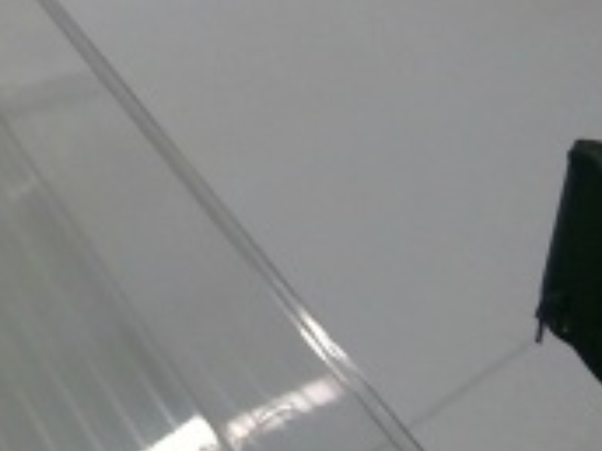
Need depth of point (369, 68) from the camera.
30.9 cm
Which is closer to where the photo was taken from, point (537, 274) or point (236, 382)?
Point (236, 382)
What depth would a depth sensor at the camera report for point (194, 138)?
26.3 cm
Estimate how far from the lens point (194, 54) is.
29.2 cm
distance camera point (477, 323)
24.1 cm
